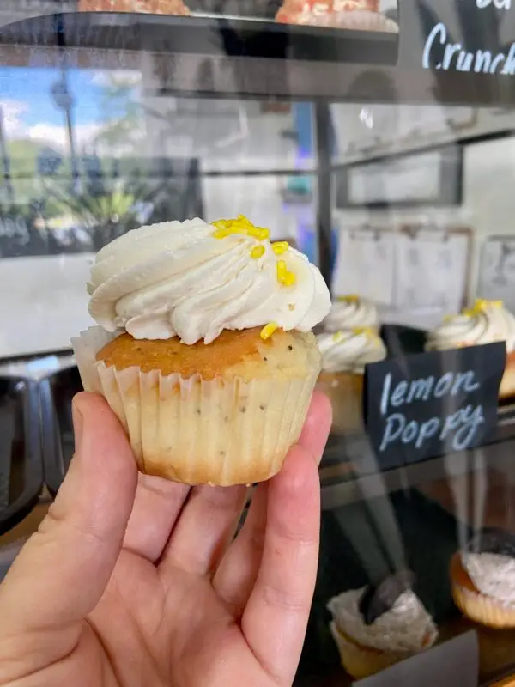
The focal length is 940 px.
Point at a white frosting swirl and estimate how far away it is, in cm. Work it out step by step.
Position in the image: (200, 283)
Edges: (92, 278), (327, 290)
Apparent size = √((327 - 92)² + (290 - 278)²) = 235 px
Real size ≈ 6.6 cm
Distance = focal length · real size / apparent size = 940 · 6.6 / 235 = 26.4 cm
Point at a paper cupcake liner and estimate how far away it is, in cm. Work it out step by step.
Position in the image: (200, 418)
Edges: (85, 387), (293, 442)
Apparent size = √((293 - 85)² + (442 - 387)²) = 215 px
Real size ≈ 6.0 cm
Distance = focal length · real size / apparent size = 940 · 6.0 / 215 = 26.2 cm
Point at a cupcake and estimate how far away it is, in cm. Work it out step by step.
Position in the image: (203, 347)
Edges: (180, 223), (229, 483)
Apparent size = √((229 - 180)² + (483 - 223)²) = 265 px
Real size ≈ 7.4 cm
Distance = focal length · real size / apparent size = 940 · 7.4 / 265 = 26.2 cm
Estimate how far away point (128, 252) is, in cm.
26.4
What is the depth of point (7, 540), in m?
0.29
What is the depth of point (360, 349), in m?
0.38
